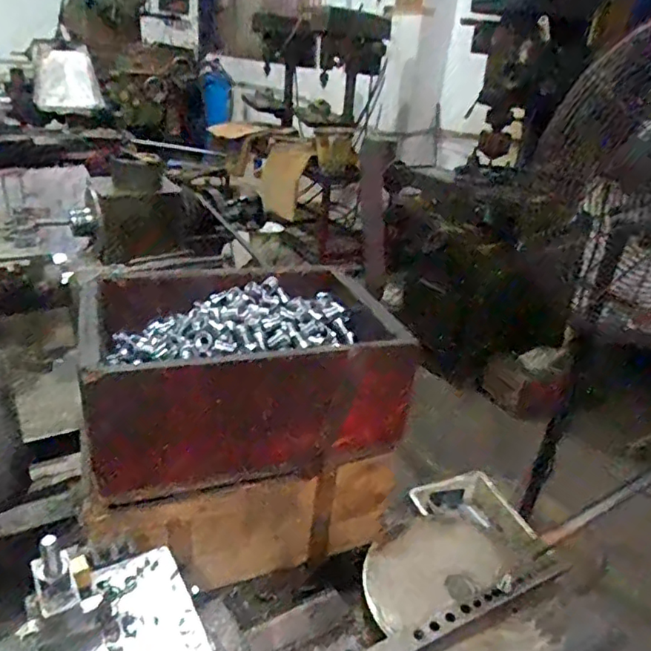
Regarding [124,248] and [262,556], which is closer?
[262,556]

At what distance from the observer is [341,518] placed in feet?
2.478

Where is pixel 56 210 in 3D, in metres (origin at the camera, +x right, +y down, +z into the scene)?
(-1.275, -0.547, 2.656)

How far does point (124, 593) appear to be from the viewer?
45.0 cm

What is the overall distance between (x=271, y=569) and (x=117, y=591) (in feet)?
0.913

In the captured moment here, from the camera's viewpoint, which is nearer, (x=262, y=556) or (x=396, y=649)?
(x=396, y=649)

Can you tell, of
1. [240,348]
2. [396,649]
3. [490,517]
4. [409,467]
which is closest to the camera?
[396,649]

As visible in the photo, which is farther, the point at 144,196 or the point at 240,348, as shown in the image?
the point at 144,196

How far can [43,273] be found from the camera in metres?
1.137

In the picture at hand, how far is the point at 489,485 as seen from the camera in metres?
0.827

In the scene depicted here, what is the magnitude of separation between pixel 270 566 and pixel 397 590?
216 millimetres

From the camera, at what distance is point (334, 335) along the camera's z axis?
723 mm

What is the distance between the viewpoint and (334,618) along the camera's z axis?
53.1cm

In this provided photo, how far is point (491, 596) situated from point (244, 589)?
0.302 metres

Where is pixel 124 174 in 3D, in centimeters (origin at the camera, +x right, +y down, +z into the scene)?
(-44.4, -33.3, 123.4)

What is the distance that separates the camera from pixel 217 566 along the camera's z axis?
67.2cm

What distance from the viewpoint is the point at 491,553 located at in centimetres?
59.0

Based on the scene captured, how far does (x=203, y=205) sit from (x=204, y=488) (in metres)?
0.824

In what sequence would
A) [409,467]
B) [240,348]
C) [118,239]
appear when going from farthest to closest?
[118,239] > [409,467] > [240,348]

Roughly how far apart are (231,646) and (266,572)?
0.218 metres

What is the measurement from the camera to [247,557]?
26.85 inches

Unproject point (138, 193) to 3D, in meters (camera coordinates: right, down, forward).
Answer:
(-0.415, -0.291, 1.240)

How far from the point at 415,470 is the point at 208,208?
748 mm
